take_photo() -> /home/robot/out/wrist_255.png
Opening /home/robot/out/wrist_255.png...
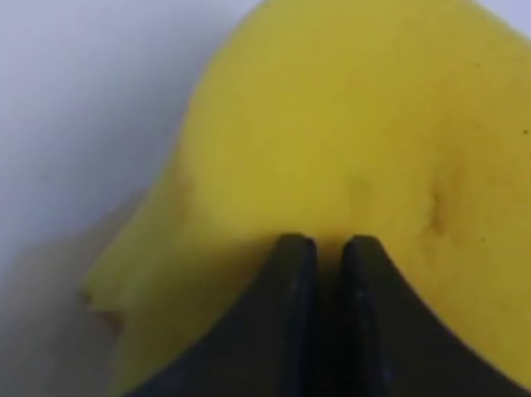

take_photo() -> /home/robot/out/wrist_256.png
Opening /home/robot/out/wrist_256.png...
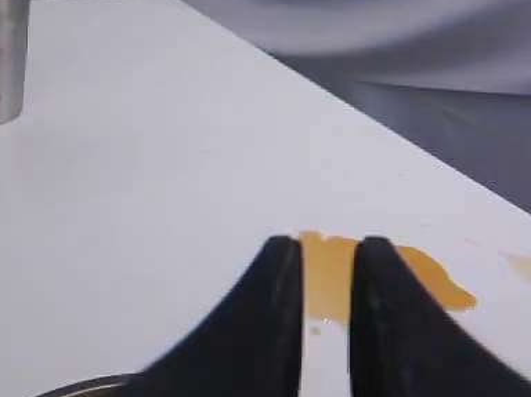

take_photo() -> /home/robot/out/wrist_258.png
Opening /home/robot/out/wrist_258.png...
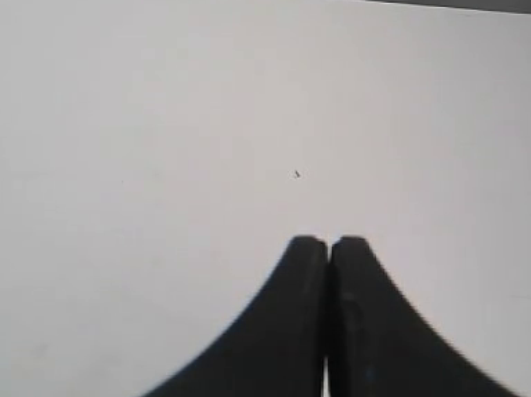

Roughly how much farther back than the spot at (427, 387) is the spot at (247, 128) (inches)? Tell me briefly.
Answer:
The spot at (247, 128) sits 16.4 in further back.
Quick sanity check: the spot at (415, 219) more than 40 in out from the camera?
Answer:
No.
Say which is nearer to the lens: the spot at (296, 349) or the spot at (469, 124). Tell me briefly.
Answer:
It's the spot at (296, 349).
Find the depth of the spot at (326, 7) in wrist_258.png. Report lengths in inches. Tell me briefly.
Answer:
The depth is 25.8 in.
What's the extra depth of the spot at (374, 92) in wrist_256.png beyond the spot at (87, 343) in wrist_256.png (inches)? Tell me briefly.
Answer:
The spot at (374, 92) in wrist_256.png sits 34.1 in further back.
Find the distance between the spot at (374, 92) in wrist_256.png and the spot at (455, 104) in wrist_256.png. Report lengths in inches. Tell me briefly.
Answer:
I'd say 6.9 in.
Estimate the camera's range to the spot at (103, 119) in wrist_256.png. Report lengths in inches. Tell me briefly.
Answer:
29.3 in.
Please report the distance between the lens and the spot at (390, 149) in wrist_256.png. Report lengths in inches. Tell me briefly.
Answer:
It's roughly 30.9 in from the lens.
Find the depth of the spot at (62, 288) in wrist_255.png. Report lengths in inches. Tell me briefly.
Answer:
Approximately 7.1 in.
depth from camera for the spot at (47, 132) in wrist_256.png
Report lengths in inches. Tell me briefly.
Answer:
Approximately 27.8 in.
